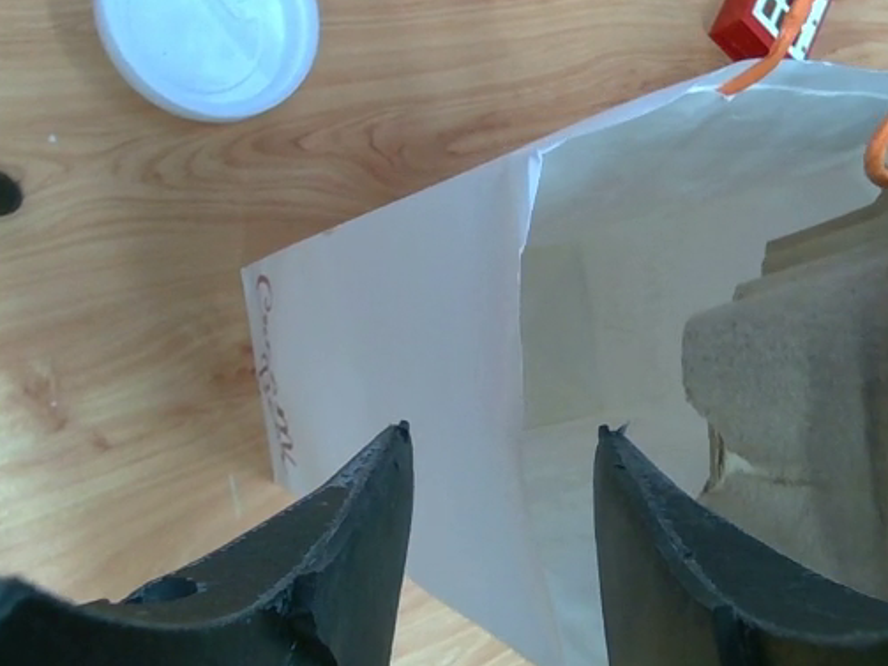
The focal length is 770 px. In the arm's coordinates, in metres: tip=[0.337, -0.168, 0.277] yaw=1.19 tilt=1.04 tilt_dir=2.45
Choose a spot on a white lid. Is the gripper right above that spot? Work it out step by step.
White lid: pixel (207, 9)
Spot straight below the gripper: (266, 416)
Offset right in the picture ≈ -0.036 m
Offset up in the picture ≈ 0.183 m
Picture right, in the arm's axes = (cos(yaw), sin(yaw)) = (cos(1.19), sin(1.19)) = (0.372, 0.928)
Picture up, in the arm's axes = (-sin(yaw), cos(yaw)) = (-0.928, 0.372)
Move = offset right · picture right + offset up · picture up = -0.036 · (0.372, 0.928) + 0.183 · (-0.928, 0.372) = (-0.183, 0.035) m
New position = tip + move = (0.337, -0.168) + (-0.183, 0.035) = (0.154, -0.133) m
Length of the move = √((-0.183)² + 0.035²) = 0.186 m
Lined up (within 0.02 m)? 0.186 ≥ 0.02, so no
